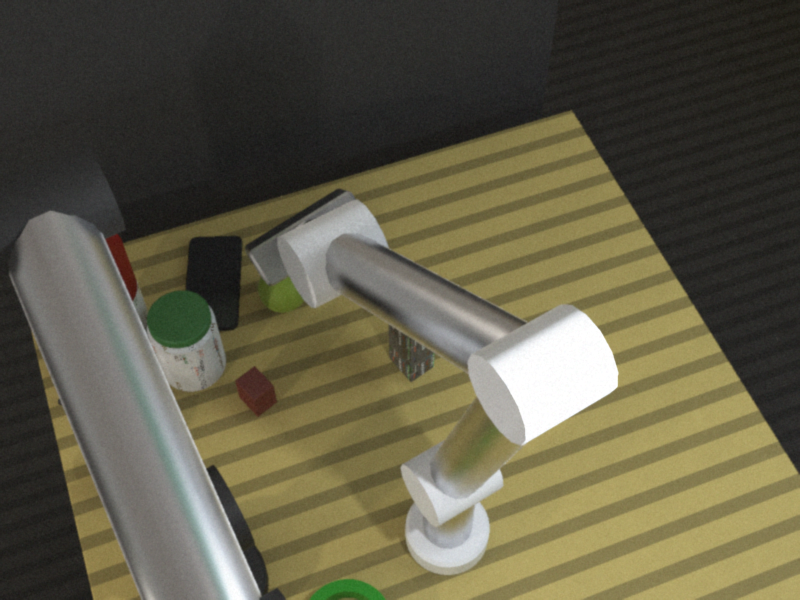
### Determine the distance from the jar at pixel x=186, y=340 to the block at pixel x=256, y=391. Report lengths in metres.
Approximately 0.11m.

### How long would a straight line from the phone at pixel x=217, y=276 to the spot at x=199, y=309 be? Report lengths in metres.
Approximately 0.17m.

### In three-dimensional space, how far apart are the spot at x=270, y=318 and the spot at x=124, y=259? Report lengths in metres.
Approximately 0.27m.

